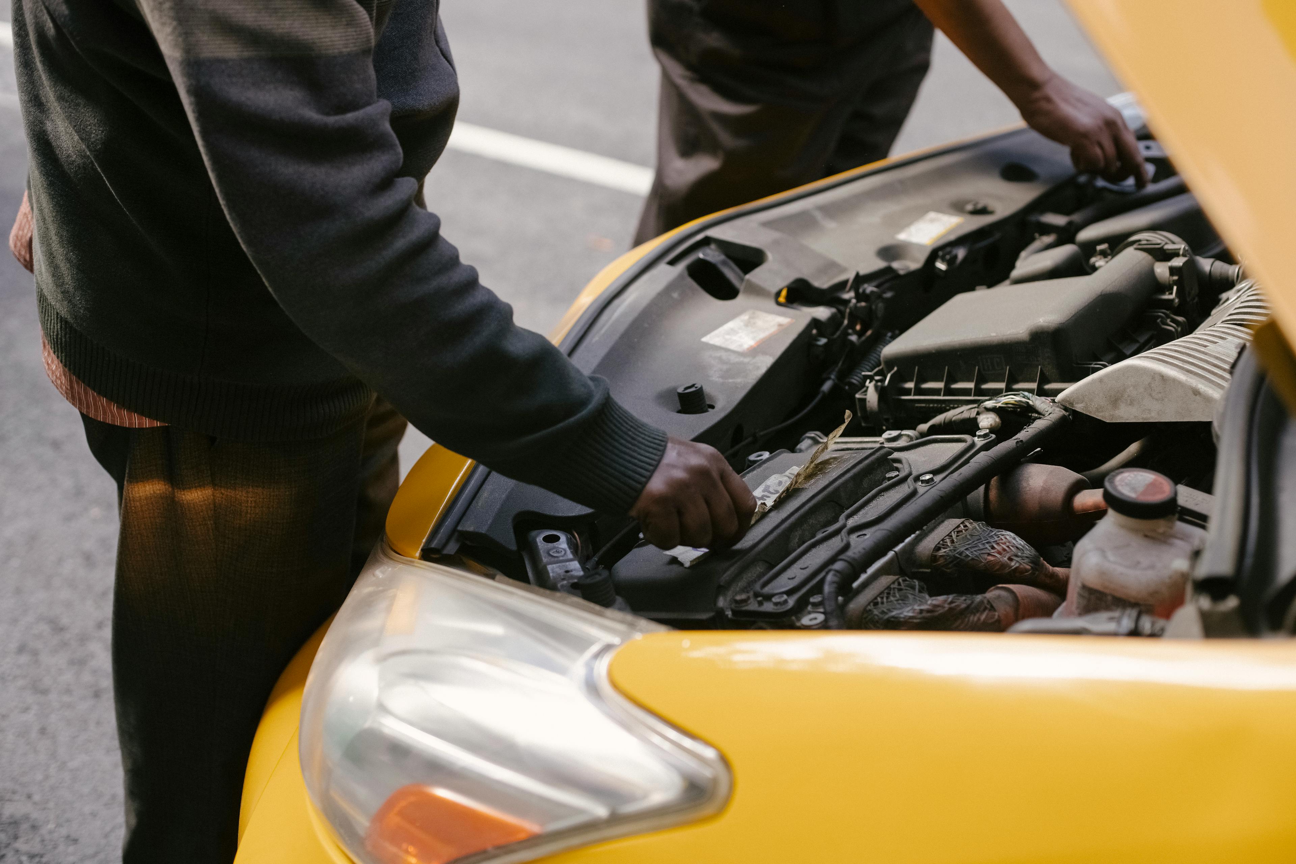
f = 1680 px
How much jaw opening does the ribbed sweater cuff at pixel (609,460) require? about 8.9 centimetres
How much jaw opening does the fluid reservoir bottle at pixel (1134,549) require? about 10.9 centimetres
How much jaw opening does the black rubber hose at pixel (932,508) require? about 2.2 centimetres
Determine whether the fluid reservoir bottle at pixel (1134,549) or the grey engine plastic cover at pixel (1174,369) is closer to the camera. the fluid reservoir bottle
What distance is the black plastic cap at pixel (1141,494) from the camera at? about 127.4 centimetres
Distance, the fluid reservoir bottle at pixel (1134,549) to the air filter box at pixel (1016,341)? about 41.9 centimetres
